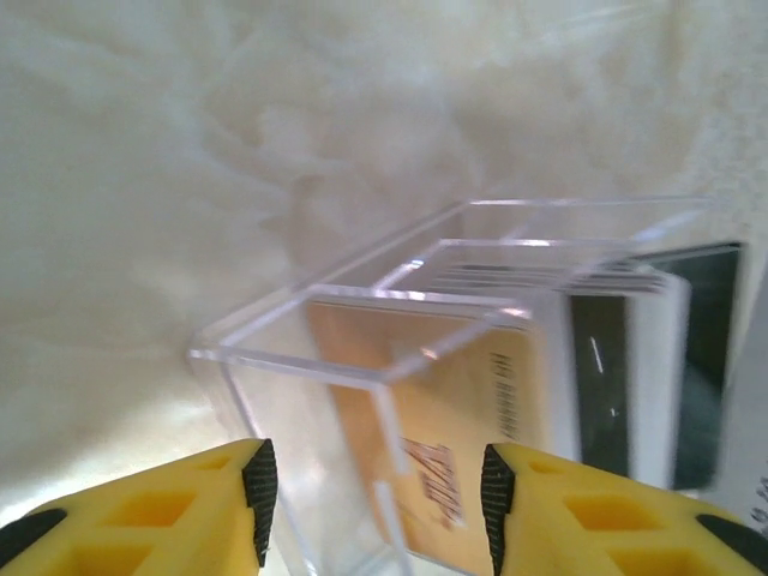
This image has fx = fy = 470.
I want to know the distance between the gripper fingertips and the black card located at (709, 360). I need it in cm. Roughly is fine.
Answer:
10 centimetres
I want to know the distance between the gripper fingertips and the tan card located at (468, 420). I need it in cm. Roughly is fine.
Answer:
2 centimetres
